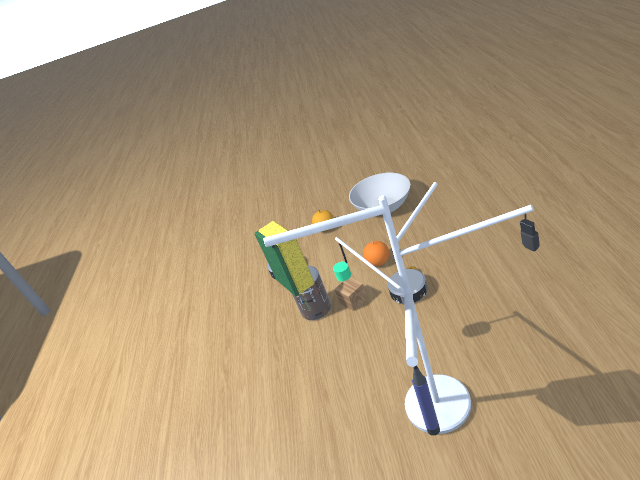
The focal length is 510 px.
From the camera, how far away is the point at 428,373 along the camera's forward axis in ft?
2.769

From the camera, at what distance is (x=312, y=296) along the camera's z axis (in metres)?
1.120

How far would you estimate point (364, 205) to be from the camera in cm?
145.4

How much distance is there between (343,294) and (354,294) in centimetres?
2.5

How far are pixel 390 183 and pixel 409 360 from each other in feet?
3.174

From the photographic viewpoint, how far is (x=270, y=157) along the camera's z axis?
191.4cm

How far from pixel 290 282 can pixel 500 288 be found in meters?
0.587

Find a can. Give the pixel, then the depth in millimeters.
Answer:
[415,284], 1109 millimeters

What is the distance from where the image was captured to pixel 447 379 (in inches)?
36.36

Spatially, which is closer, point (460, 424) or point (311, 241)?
point (460, 424)

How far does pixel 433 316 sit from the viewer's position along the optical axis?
3.507 feet

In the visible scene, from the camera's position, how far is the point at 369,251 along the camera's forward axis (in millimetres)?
1217

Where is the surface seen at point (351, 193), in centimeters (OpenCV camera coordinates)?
(9.0, -13.2, 144.4)

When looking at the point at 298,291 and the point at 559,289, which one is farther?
the point at 559,289

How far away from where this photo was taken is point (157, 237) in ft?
5.537

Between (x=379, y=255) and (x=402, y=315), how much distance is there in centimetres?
17.3

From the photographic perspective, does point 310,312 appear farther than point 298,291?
Yes

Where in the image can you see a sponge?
[285,260]

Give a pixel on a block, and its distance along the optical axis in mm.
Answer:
(351,293), 1130 mm

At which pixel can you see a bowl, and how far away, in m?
(379,187), 1.482 m

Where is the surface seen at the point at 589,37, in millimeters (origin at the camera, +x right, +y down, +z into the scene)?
(1031, -775, 1920)
